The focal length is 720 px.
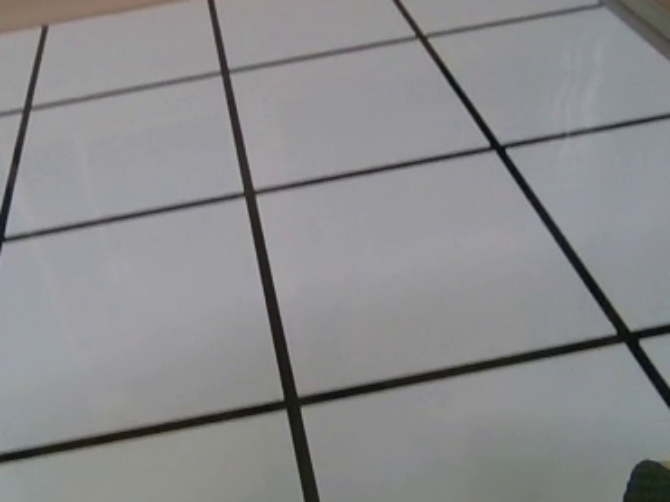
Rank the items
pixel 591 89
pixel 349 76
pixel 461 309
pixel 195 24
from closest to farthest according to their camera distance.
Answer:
pixel 461 309 < pixel 591 89 < pixel 349 76 < pixel 195 24

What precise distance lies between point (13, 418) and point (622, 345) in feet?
0.596

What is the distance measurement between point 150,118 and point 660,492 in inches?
11.07

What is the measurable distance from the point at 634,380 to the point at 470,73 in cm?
17.5

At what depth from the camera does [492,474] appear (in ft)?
0.617

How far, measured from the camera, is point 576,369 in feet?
0.692

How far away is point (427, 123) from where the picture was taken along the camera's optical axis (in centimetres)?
30.6

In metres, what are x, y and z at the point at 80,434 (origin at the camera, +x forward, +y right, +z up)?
(0.201, -0.074, -0.053)

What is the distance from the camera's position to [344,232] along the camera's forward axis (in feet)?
0.850

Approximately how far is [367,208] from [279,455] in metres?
0.107

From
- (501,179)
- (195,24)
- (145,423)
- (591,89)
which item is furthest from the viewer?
(195,24)

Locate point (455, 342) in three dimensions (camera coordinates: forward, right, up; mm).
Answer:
(220, 36, -27)

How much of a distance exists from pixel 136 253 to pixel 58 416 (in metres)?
0.071

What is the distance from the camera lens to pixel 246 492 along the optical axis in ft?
0.613

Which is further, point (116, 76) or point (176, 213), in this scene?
point (116, 76)

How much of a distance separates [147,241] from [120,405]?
0.241 ft

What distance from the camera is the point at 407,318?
22.8 centimetres

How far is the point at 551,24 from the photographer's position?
0.364 m

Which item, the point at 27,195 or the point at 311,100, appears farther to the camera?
the point at 311,100

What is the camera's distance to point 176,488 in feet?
0.616

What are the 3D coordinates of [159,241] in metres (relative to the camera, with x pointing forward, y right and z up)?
(0.261, -0.065, 0.004)

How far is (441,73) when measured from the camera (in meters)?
0.336

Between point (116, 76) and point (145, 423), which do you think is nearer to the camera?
point (145, 423)
